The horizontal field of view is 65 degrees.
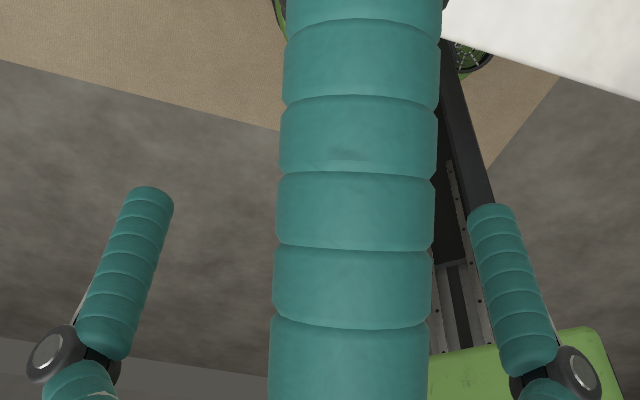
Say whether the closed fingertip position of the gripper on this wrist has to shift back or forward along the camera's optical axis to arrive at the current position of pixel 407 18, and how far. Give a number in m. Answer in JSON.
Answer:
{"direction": "back", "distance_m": 0.090}

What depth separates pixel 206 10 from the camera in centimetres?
135.4

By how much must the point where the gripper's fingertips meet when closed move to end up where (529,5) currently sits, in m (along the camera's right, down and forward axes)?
(0.191, -0.161, 0.337)

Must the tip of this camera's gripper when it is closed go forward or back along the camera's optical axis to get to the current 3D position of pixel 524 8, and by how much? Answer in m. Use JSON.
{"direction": "forward", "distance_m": 0.339}

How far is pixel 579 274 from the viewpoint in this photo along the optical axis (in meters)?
2.230

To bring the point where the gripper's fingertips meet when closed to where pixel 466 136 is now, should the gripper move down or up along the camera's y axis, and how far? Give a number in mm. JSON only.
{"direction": "up", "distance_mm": 91}

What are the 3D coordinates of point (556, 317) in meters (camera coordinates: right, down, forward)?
(1.168, 0.580, 2.503)

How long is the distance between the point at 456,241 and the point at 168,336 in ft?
7.649

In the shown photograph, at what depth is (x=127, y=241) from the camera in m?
0.130

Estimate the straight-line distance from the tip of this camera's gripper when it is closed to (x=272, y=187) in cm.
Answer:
174.0

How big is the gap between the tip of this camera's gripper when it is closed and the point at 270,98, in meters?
1.468

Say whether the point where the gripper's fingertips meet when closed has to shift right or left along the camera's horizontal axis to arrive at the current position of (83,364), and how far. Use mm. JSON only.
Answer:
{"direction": "left", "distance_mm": 54}

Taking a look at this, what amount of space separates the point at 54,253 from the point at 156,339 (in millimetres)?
813

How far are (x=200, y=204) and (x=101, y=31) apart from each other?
0.735 metres

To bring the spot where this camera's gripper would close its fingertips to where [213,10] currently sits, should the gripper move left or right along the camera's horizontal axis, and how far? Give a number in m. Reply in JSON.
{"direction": "left", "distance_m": 0.286}

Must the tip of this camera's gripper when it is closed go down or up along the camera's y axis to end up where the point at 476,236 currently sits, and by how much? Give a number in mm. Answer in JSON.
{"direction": "down", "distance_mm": 28}

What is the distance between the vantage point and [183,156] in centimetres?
175.6

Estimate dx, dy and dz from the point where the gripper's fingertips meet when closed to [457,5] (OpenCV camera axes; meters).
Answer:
(0.125, -0.162, 0.339)

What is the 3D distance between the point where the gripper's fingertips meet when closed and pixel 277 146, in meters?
1.599

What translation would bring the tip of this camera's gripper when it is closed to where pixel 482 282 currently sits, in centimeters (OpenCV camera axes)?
(4.2, 4.0, 0.7)
